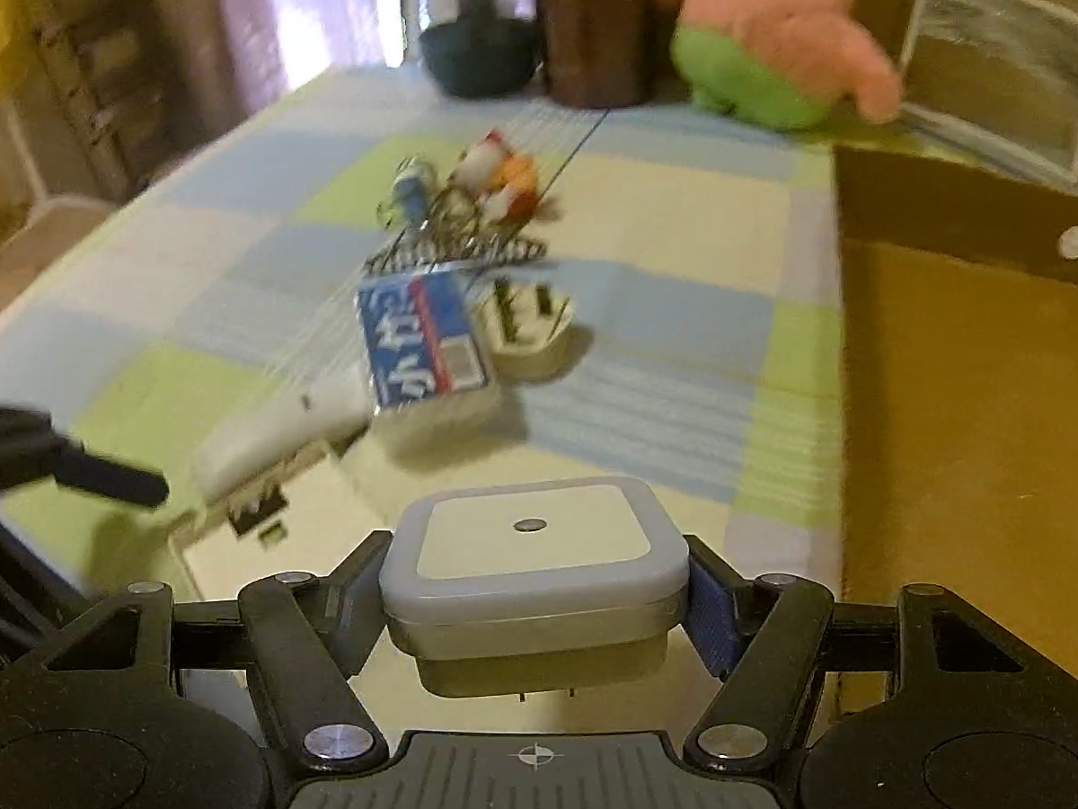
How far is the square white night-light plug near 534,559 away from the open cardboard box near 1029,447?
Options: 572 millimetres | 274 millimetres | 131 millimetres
274 millimetres
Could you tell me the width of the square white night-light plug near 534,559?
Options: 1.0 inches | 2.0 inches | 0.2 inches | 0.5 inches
2.0 inches
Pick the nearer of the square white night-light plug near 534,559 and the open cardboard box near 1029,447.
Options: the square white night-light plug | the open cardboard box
the square white night-light plug
